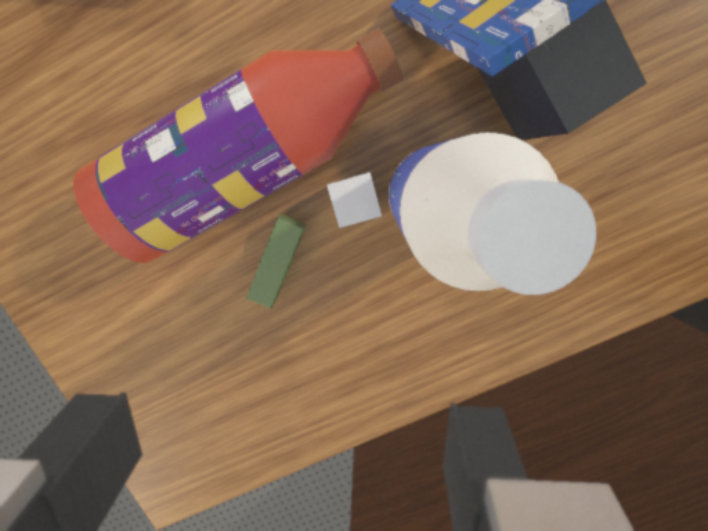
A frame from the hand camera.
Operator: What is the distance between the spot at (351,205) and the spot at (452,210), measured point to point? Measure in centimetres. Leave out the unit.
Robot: 13.4
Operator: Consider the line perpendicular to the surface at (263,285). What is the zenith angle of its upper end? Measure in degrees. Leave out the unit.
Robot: 0
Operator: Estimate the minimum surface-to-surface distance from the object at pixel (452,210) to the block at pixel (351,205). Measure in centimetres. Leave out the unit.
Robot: 0.7
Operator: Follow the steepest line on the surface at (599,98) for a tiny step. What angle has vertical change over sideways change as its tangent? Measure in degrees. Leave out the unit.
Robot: 0
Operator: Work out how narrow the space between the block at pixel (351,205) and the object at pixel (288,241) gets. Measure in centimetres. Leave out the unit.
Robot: 2.3
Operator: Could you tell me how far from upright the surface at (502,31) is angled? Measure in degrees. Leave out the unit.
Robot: 31
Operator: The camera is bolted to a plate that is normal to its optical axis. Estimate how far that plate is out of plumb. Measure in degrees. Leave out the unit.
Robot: 77
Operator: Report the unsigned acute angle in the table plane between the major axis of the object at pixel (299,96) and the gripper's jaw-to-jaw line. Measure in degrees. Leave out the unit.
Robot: 29
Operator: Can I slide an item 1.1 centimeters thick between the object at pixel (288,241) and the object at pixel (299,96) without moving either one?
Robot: Yes.
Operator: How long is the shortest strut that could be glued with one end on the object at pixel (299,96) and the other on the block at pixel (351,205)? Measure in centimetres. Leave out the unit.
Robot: 1.2
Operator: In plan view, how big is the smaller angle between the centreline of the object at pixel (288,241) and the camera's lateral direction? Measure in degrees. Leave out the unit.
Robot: 67
